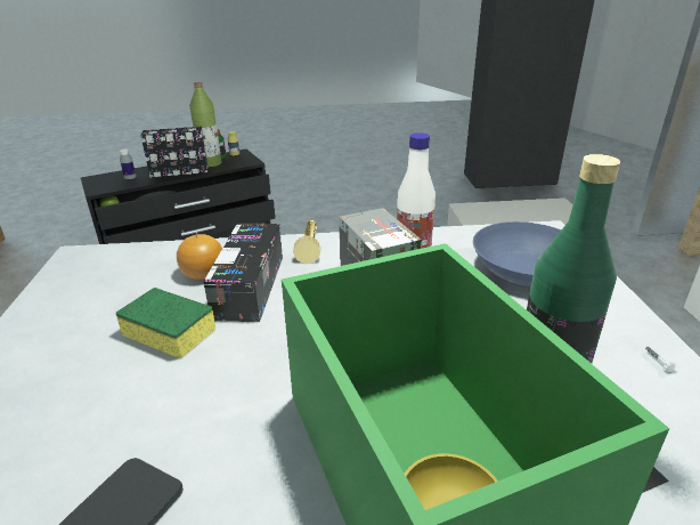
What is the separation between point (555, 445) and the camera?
46.9 centimetres

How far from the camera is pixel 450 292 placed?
593 mm

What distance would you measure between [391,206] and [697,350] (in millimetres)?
1582

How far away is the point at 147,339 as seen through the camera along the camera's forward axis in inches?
27.71

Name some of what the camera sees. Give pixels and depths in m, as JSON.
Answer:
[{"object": "box", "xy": [244, 273], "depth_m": 0.744}, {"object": "sponge", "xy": [167, 322], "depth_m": 0.693}, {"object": "bottle", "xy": [417, 192], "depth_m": 0.790}, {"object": "bolt", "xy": [307, 245], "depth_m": 0.884}]

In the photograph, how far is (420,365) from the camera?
0.666 metres

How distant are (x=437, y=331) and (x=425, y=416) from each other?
10.7 centimetres

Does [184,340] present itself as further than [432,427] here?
Yes

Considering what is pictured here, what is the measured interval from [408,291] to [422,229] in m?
0.239

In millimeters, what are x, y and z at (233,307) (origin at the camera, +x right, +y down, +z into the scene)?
(-171, 66, 746)

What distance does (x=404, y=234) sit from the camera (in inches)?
24.16

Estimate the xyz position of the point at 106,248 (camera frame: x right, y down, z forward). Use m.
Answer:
(-0.460, -0.027, 0.964)

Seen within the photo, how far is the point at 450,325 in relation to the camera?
0.609m

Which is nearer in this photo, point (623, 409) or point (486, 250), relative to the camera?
point (623, 409)

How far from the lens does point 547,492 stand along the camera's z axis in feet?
1.105

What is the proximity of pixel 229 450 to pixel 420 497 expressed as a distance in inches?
8.27

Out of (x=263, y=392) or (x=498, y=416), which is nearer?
(x=498, y=416)

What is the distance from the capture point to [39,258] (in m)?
2.403
